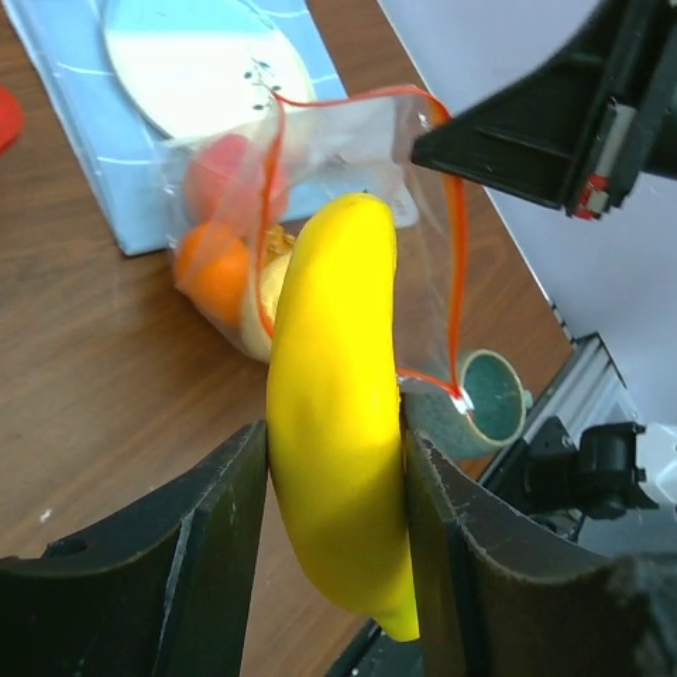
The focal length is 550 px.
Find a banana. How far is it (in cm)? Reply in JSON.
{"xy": [329, 310], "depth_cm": 13.8}
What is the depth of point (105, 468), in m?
0.377
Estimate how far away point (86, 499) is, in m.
0.365
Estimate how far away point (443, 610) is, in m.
0.070
